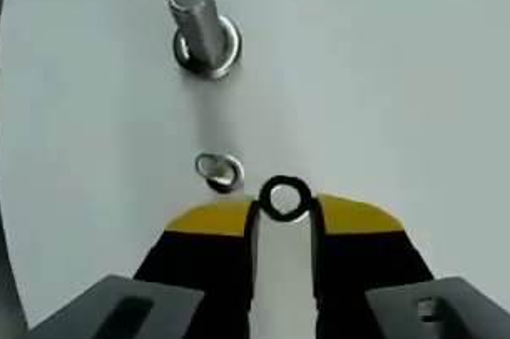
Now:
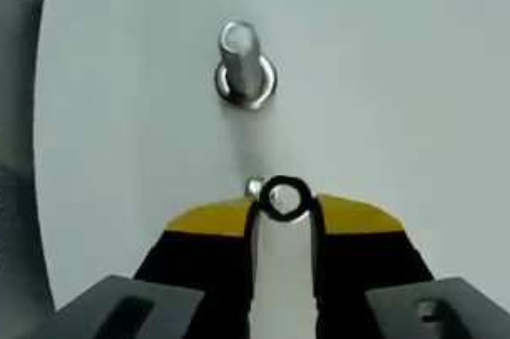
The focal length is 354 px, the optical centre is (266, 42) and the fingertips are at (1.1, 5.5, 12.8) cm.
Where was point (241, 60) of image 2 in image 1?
[197, 22]
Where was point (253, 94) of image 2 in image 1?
[215, 60]
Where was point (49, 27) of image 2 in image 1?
[12, 2]
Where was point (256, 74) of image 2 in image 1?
[217, 38]
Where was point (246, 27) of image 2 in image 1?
out of view
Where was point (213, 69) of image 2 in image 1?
[171, 37]
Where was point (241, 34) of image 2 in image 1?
out of view
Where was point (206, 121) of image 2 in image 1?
[164, 94]
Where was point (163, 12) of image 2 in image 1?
out of view
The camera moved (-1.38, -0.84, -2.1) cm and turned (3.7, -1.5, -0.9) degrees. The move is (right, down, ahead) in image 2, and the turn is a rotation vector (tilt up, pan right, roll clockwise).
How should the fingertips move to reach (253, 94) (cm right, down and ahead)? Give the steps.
Match in image 1: (215, 60)
Lens distortion: small
With the camera's turn undone = (215, 60) rotated by (-3.7, 1.5, 0.9) degrees = (224, 82)
Disparity in x = 224 - 253 = -29 px
Pixels from centre = 224 - 266 = -42 px
Depth = (focal length × move right - pixels from centre × move ahead) / disparity = (354 × (-1.38) - (-42) × (-2.1)) / (-29) = (-488.52 - 88.2) / (-29) = -576.72 / (-29) = 19.9 cm
Right of the camera = (x - centre x) × depth / focal length = (253 - 266) × 19.9 / 354 = -0.7 cm
Down from the camera = (y - centre y) × depth / focal length = (94 - 42) × 19.9 / 354 = 2.9 cm
From the fingertips = (right, down, depth) - fingertips = (-0.7, 2.9, 19.9) - (1.1, 5.5, 12.8) = (-1.8, -2.6, 7.1) cm
Between the fingers? no
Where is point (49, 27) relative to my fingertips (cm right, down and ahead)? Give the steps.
Match in image 1: (12, 2)
Lens distortion: too large to triangulate
Depth ≈ 25.3 cm
Right of the camera ≈ -18.0 cm
Down from the camera ≈ -1.2 cm
From the fingertips = (right, down, depth) - fingertips = (-18.0, -1.2, 25.3) - (1.1, 5.5, 12.8) = (-19.1, -6.7, 12.5) cm
Between the fingers? no
